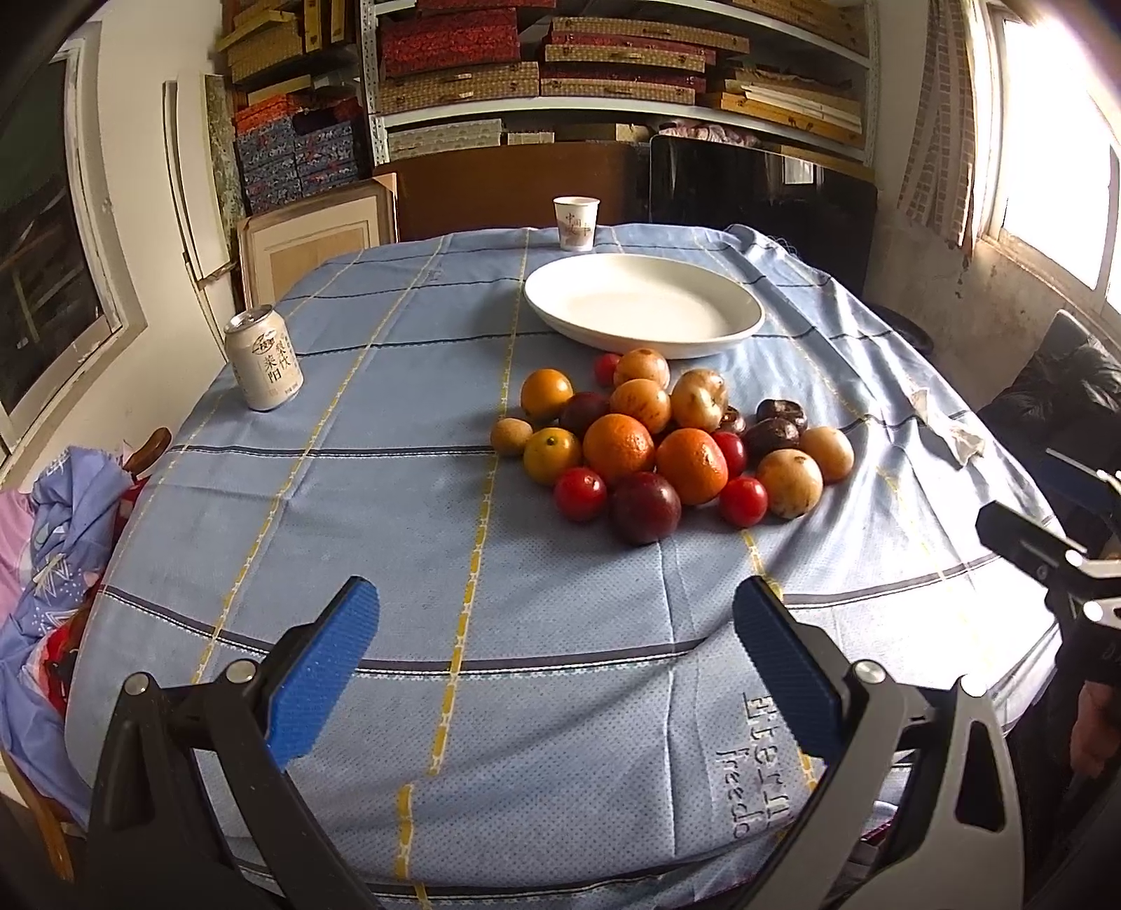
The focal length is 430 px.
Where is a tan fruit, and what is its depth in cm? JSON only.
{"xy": [640, 400], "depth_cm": 26.1}
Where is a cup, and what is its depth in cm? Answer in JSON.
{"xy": [574, 210], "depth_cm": 58.0}
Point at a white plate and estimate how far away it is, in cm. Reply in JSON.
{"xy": [613, 302], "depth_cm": 46.8}
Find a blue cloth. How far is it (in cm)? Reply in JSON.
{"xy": [554, 724], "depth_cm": 15.4}
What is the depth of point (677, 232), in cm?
70.9
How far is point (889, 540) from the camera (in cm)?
22.3
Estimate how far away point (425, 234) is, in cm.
129.2
